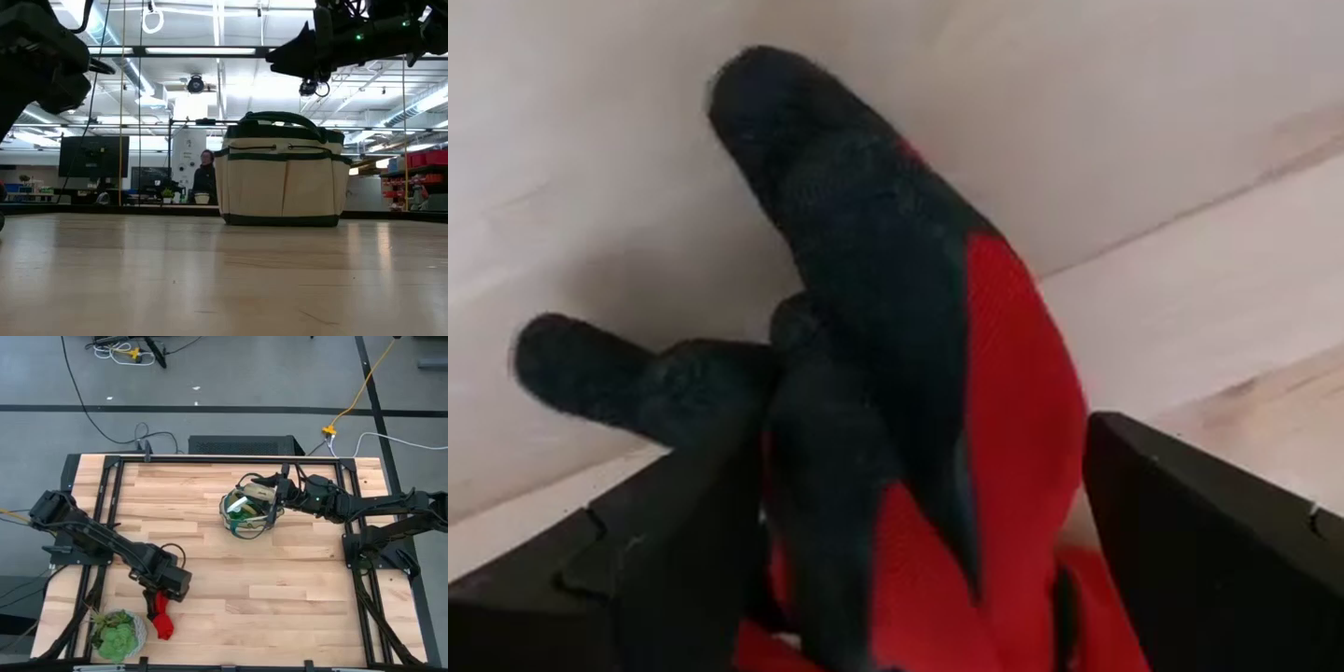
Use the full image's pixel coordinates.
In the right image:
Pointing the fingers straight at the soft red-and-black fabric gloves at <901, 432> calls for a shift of 0.2 inches left and 0.4 inches up.
